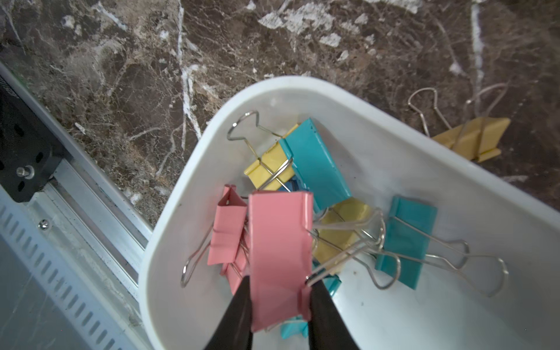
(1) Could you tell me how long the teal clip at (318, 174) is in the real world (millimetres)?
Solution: 49 mm.
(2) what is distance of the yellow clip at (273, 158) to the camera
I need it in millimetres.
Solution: 137 mm.
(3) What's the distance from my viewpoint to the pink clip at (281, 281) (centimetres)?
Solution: 7.9 cm.
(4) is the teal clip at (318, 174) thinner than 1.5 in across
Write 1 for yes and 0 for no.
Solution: 1
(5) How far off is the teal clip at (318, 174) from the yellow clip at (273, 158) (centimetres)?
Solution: 3.4 cm.
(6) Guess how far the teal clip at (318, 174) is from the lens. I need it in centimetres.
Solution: 12.1 cm.
